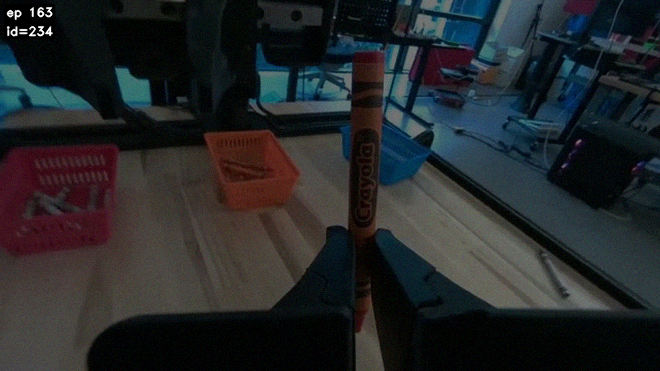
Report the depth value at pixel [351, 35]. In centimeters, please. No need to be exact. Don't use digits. Two hundred thirty-five centimetres
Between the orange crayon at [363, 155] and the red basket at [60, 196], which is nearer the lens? The orange crayon
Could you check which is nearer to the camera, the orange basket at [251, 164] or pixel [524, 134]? The orange basket at [251, 164]
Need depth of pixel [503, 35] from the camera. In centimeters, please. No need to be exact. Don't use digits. Four hundred sixty-nine centimetres
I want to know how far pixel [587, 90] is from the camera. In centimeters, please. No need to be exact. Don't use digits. Two hundred ninety-eight centimetres
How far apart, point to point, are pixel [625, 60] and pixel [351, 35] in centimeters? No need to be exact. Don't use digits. Two hundred forty-seven centimetres
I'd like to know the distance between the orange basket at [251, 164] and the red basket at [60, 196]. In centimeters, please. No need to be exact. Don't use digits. Twenty-seven centimetres
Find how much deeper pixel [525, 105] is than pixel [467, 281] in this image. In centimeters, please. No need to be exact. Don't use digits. Three hundred sixty-four centimetres
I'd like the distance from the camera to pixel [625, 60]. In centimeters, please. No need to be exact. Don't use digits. Two hundred eighty-eight centimetres
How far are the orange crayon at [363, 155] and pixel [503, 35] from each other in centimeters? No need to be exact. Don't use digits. Five hundred fifty-nine centimetres
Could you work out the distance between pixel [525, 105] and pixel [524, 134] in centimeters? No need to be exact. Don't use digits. Sixty-eight centimetres
